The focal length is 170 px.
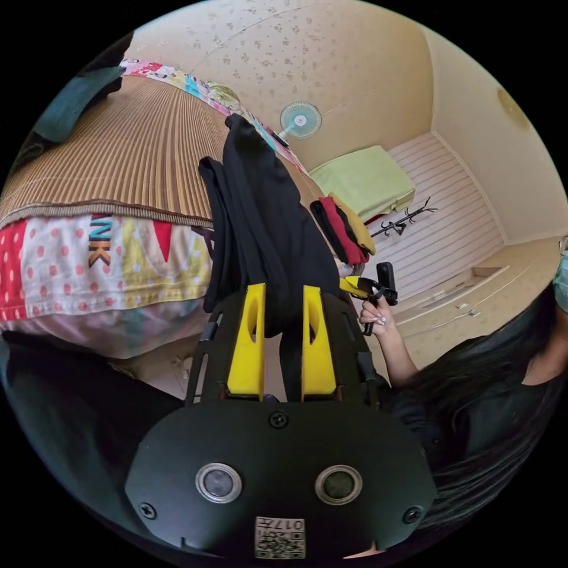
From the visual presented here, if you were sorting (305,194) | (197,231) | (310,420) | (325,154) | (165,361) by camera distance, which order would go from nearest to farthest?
(310,420) < (197,231) < (165,361) < (305,194) < (325,154)

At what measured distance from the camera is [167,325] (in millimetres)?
220

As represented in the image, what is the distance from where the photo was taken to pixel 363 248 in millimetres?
821

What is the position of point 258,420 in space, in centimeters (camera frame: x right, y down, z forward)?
(-1.0, 4.4, 4.5)

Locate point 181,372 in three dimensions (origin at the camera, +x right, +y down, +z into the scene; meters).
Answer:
(-0.512, 0.394, 0.647)

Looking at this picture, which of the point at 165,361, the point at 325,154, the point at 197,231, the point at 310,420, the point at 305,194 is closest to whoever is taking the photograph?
the point at 310,420

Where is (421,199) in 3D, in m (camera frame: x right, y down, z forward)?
(2.133, -1.451, 1.907)

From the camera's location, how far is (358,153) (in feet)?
6.241

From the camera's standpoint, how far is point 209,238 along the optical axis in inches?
8.91

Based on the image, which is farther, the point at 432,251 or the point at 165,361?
the point at 432,251

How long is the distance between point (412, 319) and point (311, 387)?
6.437 feet

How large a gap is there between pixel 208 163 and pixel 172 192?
0.395 ft

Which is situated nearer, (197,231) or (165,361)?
(197,231)

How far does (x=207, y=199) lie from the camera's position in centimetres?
23.5

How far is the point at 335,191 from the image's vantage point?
6.786ft

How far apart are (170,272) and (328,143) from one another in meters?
2.597

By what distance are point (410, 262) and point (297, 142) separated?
2.353 meters

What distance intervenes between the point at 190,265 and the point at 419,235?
2.962 m

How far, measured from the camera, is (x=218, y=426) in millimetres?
42

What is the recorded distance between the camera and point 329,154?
1928 mm

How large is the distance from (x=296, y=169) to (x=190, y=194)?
44.79 inches

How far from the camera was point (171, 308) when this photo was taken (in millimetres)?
201
